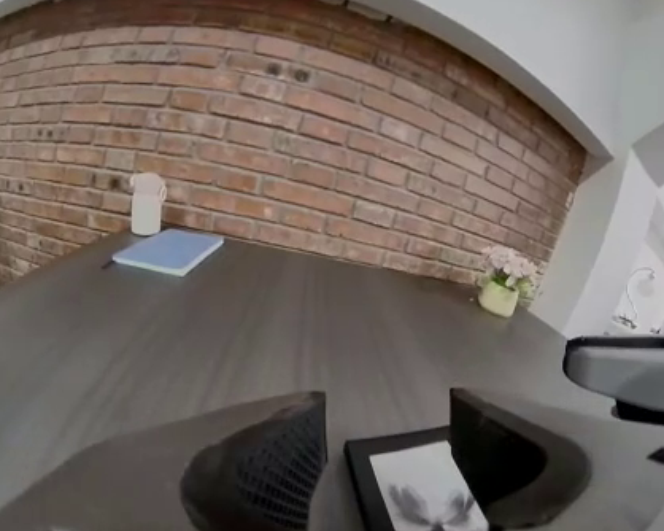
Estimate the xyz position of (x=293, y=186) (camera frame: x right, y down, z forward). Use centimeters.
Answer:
(-10.3, -20.0, 60.9)

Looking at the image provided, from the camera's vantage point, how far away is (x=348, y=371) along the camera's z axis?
0.886ft

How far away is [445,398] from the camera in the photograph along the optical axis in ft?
0.792

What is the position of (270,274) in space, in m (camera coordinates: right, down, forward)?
(-0.123, 0.017, 0.487)

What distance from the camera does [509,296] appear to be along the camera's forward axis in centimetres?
51.2

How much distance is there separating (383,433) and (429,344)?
7.77 inches

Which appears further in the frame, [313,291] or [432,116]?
[432,116]

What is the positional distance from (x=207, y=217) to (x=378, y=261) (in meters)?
0.485

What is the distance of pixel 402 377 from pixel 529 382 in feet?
0.749

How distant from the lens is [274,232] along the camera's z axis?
0.645m

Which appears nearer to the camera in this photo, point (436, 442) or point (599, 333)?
point (436, 442)

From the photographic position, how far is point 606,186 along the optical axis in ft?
1.618

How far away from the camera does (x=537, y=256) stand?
28.19 inches

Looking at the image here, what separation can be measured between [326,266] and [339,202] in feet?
0.567

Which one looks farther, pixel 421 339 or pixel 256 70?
pixel 256 70

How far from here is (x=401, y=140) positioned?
1.901ft

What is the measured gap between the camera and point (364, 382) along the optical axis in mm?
256

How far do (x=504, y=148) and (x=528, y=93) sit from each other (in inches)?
7.59

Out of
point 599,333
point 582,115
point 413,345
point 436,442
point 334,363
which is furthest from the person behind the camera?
point 599,333

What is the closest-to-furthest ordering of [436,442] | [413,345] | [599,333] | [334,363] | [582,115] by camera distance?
[436,442] < [334,363] < [413,345] < [582,115] < [599,333]

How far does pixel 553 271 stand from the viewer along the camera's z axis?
699 mm

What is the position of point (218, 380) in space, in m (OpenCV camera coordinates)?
(-0.115, 0.111, 0.222)

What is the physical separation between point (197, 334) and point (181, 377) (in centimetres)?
6.9
